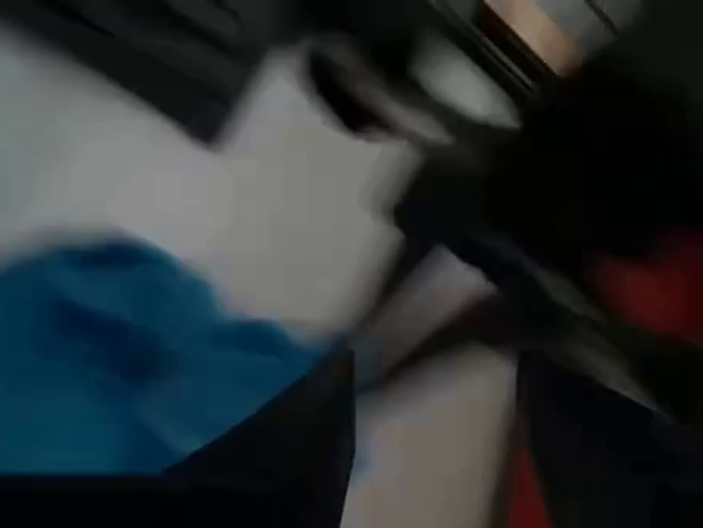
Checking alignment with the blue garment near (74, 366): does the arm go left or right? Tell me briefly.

left

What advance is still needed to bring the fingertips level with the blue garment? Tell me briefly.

0.188 meters in the pointing direction.

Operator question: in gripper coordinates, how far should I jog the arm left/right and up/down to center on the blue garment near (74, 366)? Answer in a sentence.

The gripper should go 0.209 meters to the left and 0.108 meters down.

